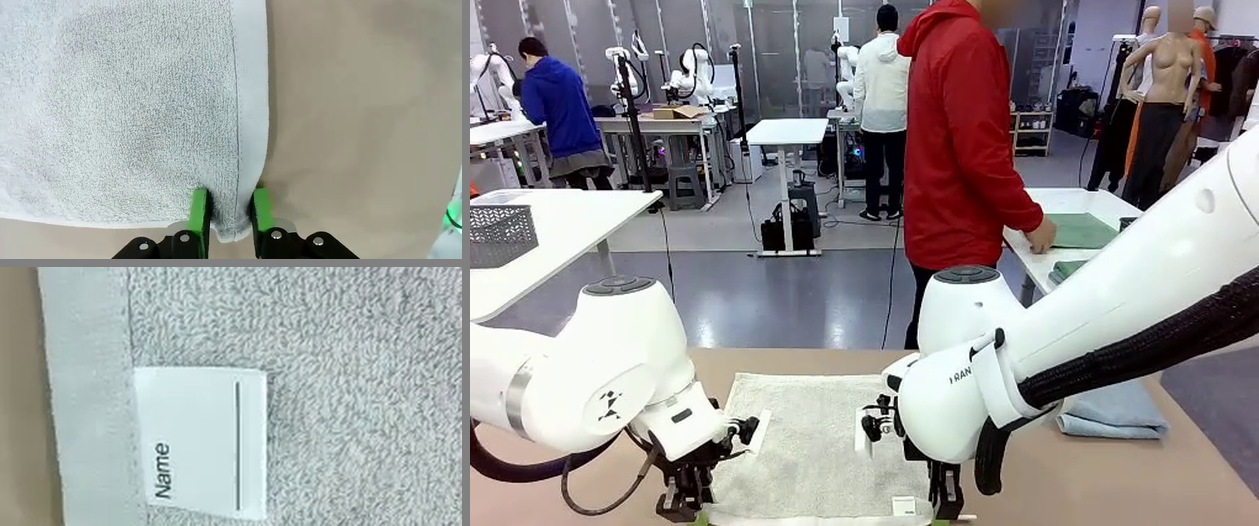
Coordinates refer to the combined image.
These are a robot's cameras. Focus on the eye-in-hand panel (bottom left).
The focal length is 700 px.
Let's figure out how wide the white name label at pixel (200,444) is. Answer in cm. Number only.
2.6
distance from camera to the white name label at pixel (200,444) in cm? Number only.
14.5
